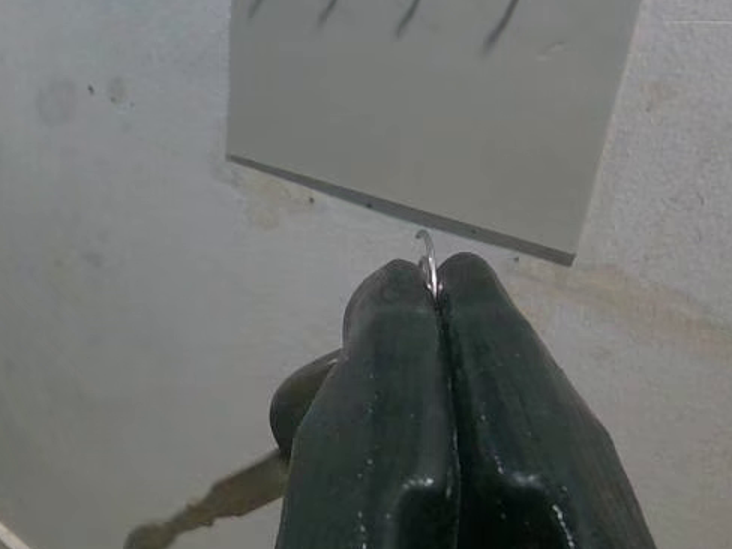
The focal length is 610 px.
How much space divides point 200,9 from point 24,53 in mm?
260

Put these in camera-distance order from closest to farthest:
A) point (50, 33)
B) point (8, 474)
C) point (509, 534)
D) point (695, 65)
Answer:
point (509, 534) < point (695, 65) < point (50, 33) < point (8, 474)

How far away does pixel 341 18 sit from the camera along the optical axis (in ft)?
1.33

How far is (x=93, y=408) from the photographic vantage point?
0.75m

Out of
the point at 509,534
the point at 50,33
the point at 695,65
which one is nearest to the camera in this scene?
the point at 509,534

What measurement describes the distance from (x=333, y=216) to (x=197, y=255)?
167 millimetres

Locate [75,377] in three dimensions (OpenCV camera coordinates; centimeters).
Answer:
(-35.2, 12.5, 75.2)

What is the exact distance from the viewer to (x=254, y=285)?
0.53m

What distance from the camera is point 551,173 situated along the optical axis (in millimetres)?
365

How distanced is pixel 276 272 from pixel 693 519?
34.6cm

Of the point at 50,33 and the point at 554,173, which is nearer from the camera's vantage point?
the point at 554,173

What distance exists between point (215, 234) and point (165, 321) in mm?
132

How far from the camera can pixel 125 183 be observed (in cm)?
59.3

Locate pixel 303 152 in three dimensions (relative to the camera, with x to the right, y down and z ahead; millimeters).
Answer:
(-47, -92, 460)

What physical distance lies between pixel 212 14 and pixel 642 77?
0.32m

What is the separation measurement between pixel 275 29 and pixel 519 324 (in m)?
0.42

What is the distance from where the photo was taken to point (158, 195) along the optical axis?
570 mm

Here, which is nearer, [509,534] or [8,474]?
[509,534]

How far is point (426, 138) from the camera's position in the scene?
40.0cm

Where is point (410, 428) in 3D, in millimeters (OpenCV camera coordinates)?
(4, 15, 61)

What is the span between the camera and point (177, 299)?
59.9cm

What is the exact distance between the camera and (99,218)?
63.0 centimetres

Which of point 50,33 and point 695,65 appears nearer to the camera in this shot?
point 695,65
